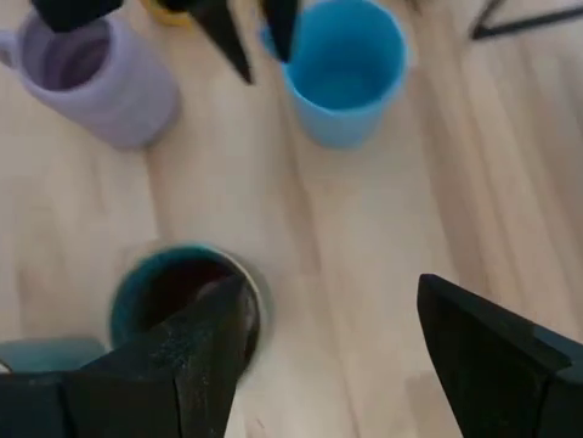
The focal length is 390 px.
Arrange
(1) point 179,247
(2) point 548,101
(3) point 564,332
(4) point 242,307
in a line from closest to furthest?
(4) point 242,307 < (1) point 179,247 < (3) point 564,332 < (2) point 548,101

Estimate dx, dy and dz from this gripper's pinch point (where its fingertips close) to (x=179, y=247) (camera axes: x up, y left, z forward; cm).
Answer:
(0.2, 8.3, 13.7)

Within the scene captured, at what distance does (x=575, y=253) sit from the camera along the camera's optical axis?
329 millimetres

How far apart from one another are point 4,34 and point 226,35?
20.7cm

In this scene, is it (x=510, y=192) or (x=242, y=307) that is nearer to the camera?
(x=242, y=307)

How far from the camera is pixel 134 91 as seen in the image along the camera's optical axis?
308 millimetres

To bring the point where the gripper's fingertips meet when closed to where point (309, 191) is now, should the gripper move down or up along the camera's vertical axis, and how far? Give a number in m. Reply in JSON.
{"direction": "up", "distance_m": 0.044}

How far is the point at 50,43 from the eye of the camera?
30.2 cm

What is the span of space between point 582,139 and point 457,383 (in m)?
0.357

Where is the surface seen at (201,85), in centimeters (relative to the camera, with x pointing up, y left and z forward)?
(12.7, 8.6, 38.0)

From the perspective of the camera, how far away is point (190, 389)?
6.5 centimetres

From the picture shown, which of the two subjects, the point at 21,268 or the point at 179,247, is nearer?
the point at 179,247

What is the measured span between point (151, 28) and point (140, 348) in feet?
1.331

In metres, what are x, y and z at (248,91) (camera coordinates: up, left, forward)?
(0.120, 0.041, 0.375)

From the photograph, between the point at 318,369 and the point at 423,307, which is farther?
the point at 318,369

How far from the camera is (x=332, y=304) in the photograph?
340 millimetres

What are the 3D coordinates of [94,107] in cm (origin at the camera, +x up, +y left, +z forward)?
(8.1, 14.5, 29.2)

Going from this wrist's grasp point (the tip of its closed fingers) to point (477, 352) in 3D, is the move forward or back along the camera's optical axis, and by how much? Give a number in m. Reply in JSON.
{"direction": "back", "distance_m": 0.033}

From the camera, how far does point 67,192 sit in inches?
14.79

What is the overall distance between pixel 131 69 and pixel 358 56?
18.2cm

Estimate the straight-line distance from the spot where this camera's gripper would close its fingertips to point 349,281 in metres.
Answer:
0.239

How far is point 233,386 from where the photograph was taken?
0.297ft

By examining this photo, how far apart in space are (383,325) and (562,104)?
0.843 feet

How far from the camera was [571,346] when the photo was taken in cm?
6.5

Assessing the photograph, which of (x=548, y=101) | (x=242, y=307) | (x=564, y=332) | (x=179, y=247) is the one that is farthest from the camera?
(x=548, y=101)

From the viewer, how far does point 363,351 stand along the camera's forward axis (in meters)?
0.332

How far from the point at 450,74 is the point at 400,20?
7.2 cm
